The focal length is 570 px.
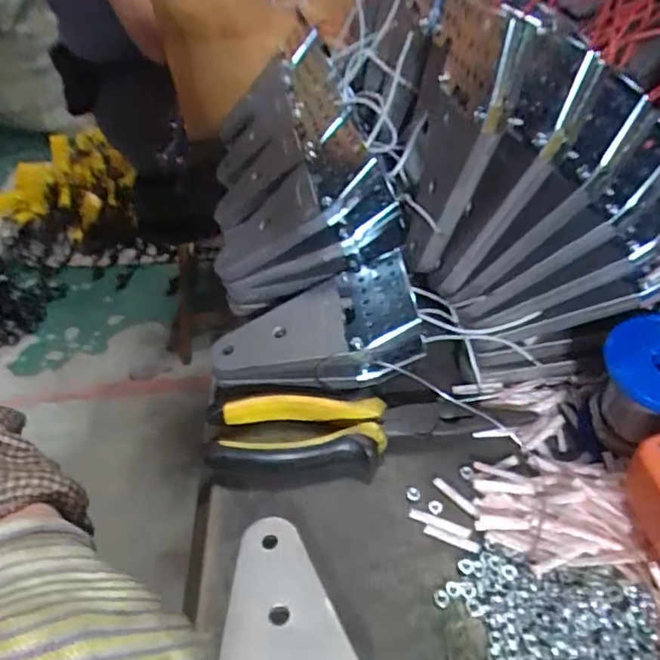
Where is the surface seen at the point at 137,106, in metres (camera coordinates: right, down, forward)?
(-0.358, -0.417, 1.063)

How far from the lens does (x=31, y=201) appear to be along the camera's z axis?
7.397ft

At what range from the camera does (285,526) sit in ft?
0.93

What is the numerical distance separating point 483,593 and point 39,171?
8.624 ft

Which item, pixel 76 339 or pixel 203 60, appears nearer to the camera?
pixel 203 60

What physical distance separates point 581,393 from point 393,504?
0.431 feet

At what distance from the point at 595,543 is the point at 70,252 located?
2.09 meters

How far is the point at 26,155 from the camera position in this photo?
2534 mm

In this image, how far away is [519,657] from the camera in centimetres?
24.7

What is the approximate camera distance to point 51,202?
2182 millimetres

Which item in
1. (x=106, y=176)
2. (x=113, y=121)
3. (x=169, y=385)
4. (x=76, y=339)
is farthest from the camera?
(x=106, y=176)

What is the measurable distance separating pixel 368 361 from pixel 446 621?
0.453ft

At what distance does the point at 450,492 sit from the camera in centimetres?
30.2

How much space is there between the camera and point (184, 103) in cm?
66.8

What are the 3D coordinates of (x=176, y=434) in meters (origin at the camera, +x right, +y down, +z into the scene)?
(-0.354, 0.241, 1.316)

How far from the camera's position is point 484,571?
10.80 inches

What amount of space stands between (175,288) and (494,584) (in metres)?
1.72

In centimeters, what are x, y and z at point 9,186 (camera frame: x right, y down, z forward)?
(-141.5, -63.5, 252.2)

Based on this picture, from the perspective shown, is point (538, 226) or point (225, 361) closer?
point (538, 226)

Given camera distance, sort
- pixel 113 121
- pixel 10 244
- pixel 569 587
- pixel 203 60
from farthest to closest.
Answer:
pixel 10 244
pixel 113 121
pixel 203 60
pixel 569 587

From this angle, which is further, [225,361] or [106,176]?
[106,176]

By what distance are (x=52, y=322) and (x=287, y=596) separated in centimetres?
175.1

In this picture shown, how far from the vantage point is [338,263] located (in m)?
0.37
